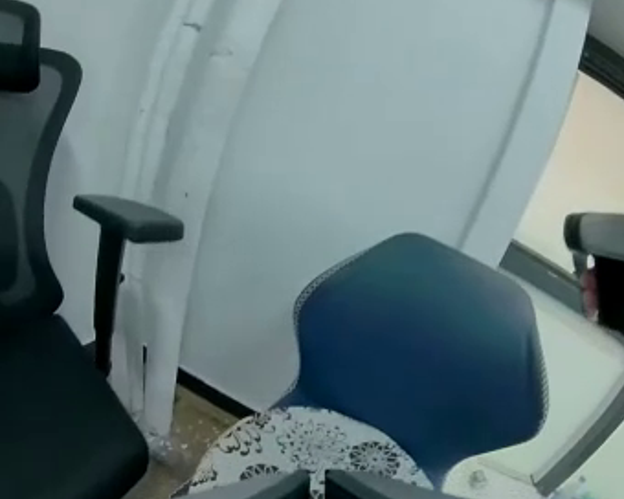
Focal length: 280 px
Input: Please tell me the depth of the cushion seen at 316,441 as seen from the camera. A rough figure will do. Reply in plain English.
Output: It's roughly 0.39 meters from the lens.
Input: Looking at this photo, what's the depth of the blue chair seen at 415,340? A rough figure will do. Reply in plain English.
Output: The camera is 0.43 meters from the blue chair seen at 415,340.
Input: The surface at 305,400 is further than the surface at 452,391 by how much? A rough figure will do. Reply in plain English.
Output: Roughly 0.12 meters.
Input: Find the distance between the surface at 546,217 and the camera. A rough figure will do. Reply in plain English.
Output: About 0.82 meters.
